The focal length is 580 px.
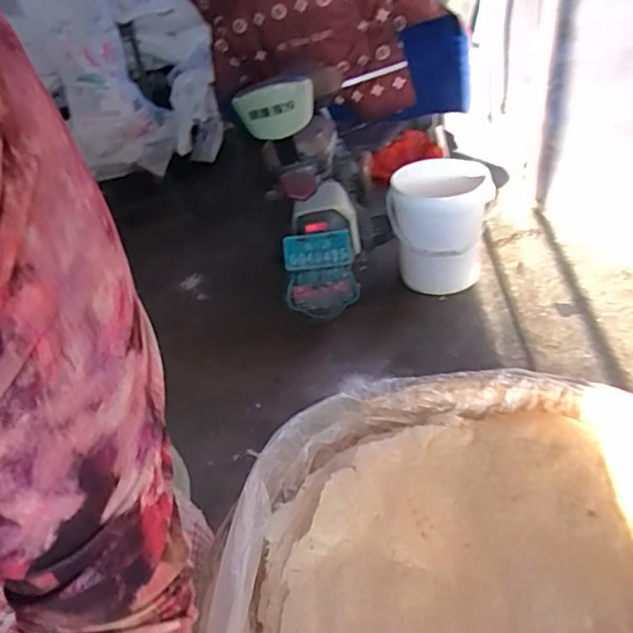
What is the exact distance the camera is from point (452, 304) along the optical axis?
184.8cm

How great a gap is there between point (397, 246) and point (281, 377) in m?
0.580

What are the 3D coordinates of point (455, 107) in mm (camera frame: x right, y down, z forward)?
(454, -683, 1908)

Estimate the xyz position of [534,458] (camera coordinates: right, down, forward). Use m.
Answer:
(0.278, 0.180, 0.745)

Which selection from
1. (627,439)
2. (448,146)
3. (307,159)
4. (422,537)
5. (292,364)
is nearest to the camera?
(422,537)

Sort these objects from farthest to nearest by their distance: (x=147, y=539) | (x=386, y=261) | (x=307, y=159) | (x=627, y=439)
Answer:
(x=386, y=261), (x=307, y=159), (x=627, y=439), (x=147, y=539)

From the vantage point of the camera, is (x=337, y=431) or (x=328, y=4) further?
(x=328, y=4)

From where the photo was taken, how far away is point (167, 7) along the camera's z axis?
255.6 cm

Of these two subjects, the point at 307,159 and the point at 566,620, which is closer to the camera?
the point at 566,620

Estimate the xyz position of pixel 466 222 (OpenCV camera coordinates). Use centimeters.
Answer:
(44.2, -27.5, 172.0)

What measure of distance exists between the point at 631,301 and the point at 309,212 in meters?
0.979

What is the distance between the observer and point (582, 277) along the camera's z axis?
1857 millimetres

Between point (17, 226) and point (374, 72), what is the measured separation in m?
2.029

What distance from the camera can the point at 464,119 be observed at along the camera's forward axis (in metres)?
2.569

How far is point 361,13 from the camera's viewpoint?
219.5 cm

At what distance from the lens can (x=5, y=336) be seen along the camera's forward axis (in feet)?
0.607

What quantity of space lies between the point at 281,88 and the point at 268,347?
2.779 feet

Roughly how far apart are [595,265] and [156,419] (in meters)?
1.925

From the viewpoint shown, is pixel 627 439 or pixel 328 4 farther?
pixel 328 4

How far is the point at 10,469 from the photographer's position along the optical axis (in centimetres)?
21.2

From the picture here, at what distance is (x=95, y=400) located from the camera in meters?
0.226

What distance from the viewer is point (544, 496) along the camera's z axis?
70.4 cm

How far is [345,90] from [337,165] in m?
0.390
